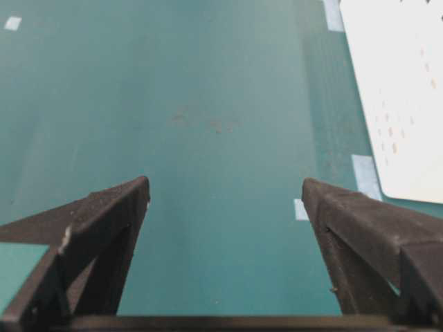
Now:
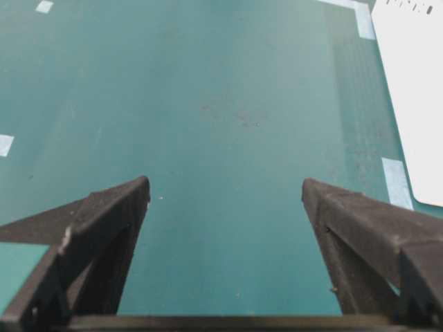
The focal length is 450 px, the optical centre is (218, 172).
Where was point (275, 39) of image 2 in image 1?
[245, 39]
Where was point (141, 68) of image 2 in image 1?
[113, 81]
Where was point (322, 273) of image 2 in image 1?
[297, 275]
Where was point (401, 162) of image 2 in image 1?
[370, 158]
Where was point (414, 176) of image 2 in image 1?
[383, 171]
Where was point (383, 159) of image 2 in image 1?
[353, 156]
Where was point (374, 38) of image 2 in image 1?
[342, 30]
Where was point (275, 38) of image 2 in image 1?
[244, 37]
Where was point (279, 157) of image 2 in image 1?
[252, 162]
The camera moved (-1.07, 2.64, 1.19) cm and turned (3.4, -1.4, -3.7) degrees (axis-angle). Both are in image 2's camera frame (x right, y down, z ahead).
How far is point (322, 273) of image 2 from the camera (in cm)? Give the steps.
Match in image 1: (297, 275)
Lens distortion: small
Without the rotation = (297, 275) rotated by (-3.4, 1.4, 3.7) degrees = (302, 309)
Disparity in y = 309 - 273 = 36 px
Pixels from centre = 309 - 172 = 137 px
Depth = (focal length · move down - pixels from centre · move ahead) / disparity = (450 · 2.64 - 137 · 1.19) / 36 = (1188 - 163.03) / 36 = 1024.97 / 36 = 28.5 cm
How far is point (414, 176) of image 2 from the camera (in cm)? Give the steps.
Match in image 1: (383, 171)
Lens distortion: small
Without the rotation = (383, 171) rotated by (-3.4, 1.4, 3.7) degrees = (395, 209)
Disparity in y = 209 - 176 = 33 px
Pixels from centre = 209 - 172 = 37 px
Depth = (focal length · move down - pixels from centre · move ahead) / disparity = (450 · 2.64 - 37 · 1.19) / 33 = (1188 - 44.03) / 33 = 1143.97 / 33 = 34.7 cm
